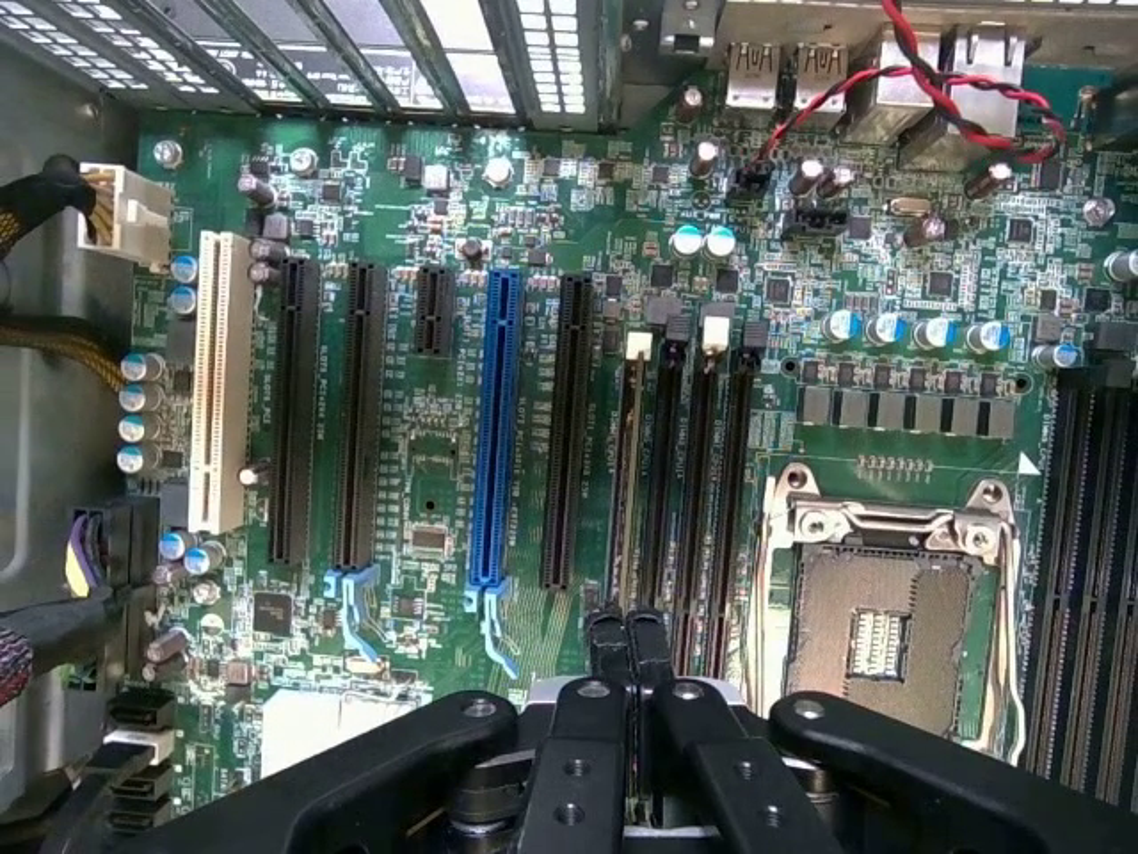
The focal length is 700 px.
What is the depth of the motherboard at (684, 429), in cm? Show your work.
Actual size ≈ 27.2 cm
Edge pixels: (121, 464), (1055, 406)
Apparent size = √((1055 − 121)² + (464 − 406)²) = 936 px
Distance = focal length × actual size / apparent size = 700 × 27.2 / 936 = 20.3 cm
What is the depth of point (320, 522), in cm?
21.2
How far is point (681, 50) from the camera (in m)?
0.17
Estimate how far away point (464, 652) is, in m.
0.21
